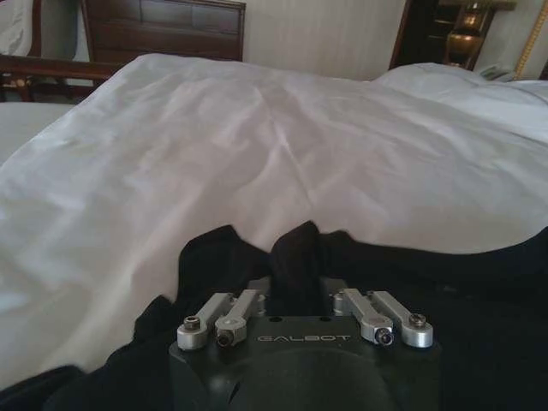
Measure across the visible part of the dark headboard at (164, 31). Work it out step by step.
Real size: about 112.3 cm
Edges: (86, 31), (243, 31)
Size in pixels = 243 - 86 = 157 px
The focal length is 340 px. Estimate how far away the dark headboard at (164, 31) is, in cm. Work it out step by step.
Depth = focal length * real size / size in pixels = 340 * 112.3 / 157 = 243.2 cm
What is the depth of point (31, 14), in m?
2.066
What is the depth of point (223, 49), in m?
2.607
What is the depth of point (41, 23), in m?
2.112
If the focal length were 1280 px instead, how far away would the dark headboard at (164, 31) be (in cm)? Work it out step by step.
Depth = focal length * real size / size in pixels = 1280 * 112.3 / 157 = 915.6 cm
